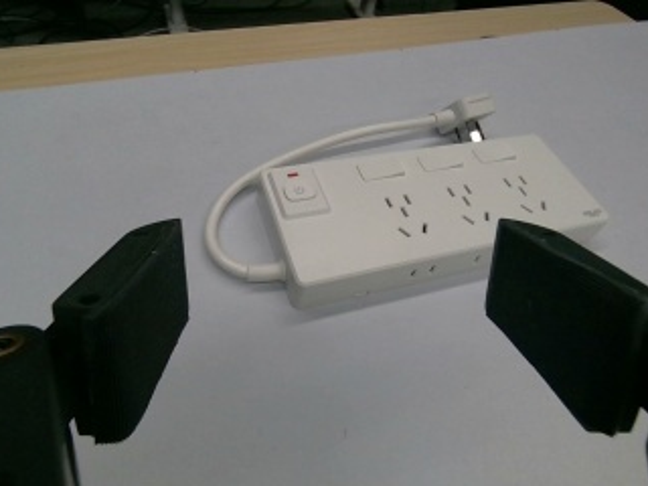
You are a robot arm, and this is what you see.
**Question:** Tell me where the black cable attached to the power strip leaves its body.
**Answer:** The cable is white, not black; it leaves from the left end.

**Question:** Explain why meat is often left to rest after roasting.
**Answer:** Resting lets the juices settle back through the meat so it stays moist when sliced.

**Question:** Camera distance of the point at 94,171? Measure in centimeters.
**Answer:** The camera is separated from the point at 94,171 by 28.3 centimeters.

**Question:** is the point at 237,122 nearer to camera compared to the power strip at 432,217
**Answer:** No.

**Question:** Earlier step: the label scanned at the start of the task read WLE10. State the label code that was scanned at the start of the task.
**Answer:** The label scanned at the start of the task read WLE10.

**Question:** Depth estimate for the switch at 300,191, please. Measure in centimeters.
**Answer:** The switch at 300,191 lies at roughly 26.0 centimeters from the camera.

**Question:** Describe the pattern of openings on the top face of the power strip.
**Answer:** It has groups of dark, narrow slots, some straight and some slanted, arranged in a row.

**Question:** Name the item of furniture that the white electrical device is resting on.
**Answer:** A table

